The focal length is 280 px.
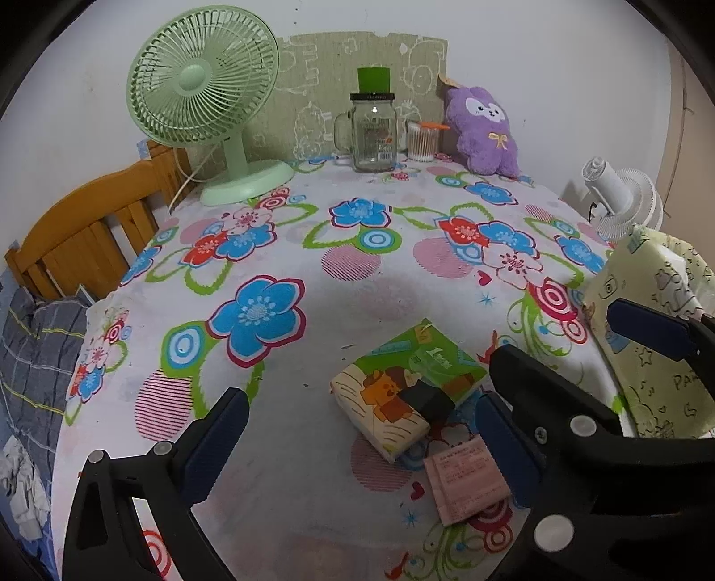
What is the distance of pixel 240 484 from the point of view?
0.396 ft

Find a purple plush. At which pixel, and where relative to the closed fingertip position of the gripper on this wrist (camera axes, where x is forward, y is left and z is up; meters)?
(485, 130), offset (0.259, -0.233, 0.372)

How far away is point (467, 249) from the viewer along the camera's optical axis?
0.847ft

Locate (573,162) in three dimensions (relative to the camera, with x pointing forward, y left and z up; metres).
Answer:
(0.547, -0.642, 0.453)

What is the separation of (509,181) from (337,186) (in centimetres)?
32.0

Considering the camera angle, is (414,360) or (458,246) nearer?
(414,360)

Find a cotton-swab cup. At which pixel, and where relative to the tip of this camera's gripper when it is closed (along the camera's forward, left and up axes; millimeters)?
[420, 140], offset (311, -115, 362)

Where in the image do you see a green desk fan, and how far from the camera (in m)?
(210,98), 0.225 m

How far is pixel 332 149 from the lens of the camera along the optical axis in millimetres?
507

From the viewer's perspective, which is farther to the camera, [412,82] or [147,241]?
[147,241]

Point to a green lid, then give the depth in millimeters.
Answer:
[374,80], 313 millimeters

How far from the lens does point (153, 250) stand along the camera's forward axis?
0.300 m

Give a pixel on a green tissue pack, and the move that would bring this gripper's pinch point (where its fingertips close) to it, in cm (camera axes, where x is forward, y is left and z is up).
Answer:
(409, 386), offset (0.6, -2.5, -0.4)

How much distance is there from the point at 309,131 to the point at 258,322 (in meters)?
0.464

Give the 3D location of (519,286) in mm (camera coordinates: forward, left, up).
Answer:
(221, -145, 24)

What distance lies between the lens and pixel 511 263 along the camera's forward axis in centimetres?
24.0

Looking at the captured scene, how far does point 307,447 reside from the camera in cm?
13.8

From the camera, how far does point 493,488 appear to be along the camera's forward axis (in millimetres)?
107

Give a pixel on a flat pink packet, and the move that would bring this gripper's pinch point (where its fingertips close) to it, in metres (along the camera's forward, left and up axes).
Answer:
[464,485], offset (-0.019, -0.052, -0.052)

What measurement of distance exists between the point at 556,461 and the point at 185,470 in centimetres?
9.7

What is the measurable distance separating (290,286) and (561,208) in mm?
449

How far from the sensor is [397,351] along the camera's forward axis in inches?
5.99

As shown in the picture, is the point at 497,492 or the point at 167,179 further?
the point at 167,179
